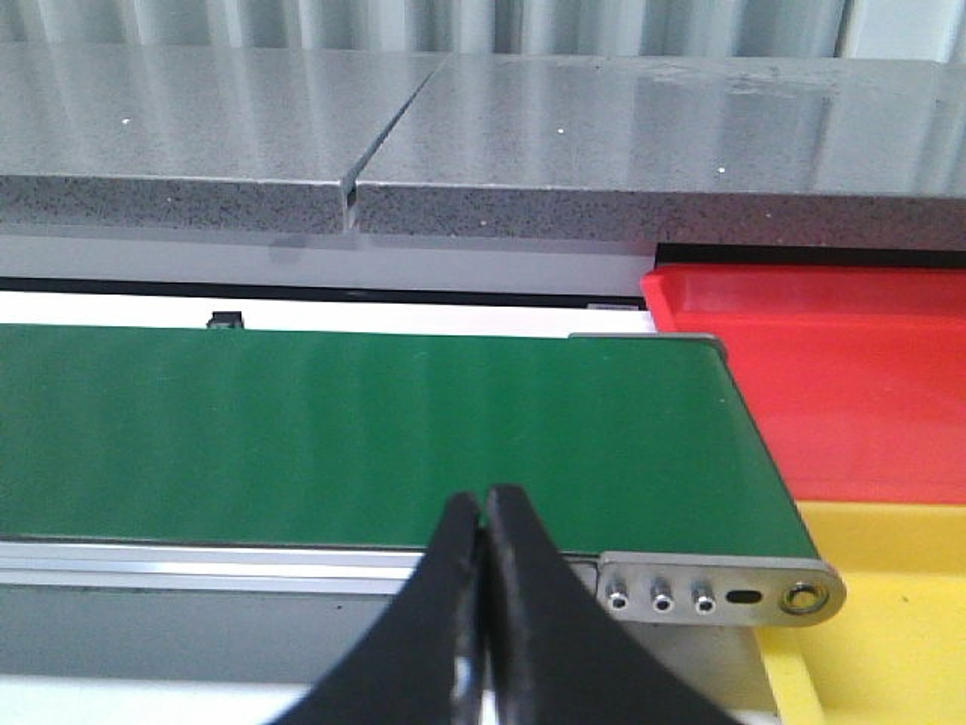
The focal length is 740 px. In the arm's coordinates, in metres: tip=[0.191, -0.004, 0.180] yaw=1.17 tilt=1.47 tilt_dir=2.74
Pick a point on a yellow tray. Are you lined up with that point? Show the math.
Yellow tray: at (889, 633)
Spot straight below the gripper: below the image
Error right in the image ≈ 0.167 m
Error up in the image ≈ 0.131 m
Image right, in the arm's axes = (cos(yaw), sin(yaw)) = (cos(1.17), sin(1.17)) = (0.390, 0.921)
Image up, in the arm's axes = (-sin(yaw), cos(yaw)) = (-0.921, 0.390)
Move = error right × image right + error up × image up = 0.167 × (0.390, 0.921) + 0.131 × (-0.921, 0.390) = (-0.056, 0.205) m
Goal = tip + move = (0.191, -0.004) + (-0.056, 0.205) = (0.135, 0.201) m
Length of the move = √((-0.056)² + 0.205²) = 0.213 m
Lined up (within 0.02 m)? 0.213 ≥ 0.02, so no
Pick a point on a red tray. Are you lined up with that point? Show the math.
Red tray: at (847, 378)
Spot straight below the gripper: below the image
Error right in the image ≈ 0.232 m
Error up in the image ≈ 0.325 m
Image right, in the arm's axes = (cos(yaw), sin(yaw)) = (cos(1.17), sin(1.17)) = (0.390, 0.921)
Image up, in the arm's axes = (-sin(yaw), cos(yaw)) = (-0.921, 0.390)
Move = error right × image right + error up × image up = 0.232 × (0.390, 0.921) + 0.325 × (-0.921, 0.390) = (-0.209, 0.340) m
Goal = tip + move = (0.191, -0.004) + (-0.209, 0.340) = (-0.018, 0.336) m
Length of the move = √((-0.209)² + 0.340²) = 0.399 m
Lined up (within 0.02 m)? 0.399 ≥ 0.02, so no
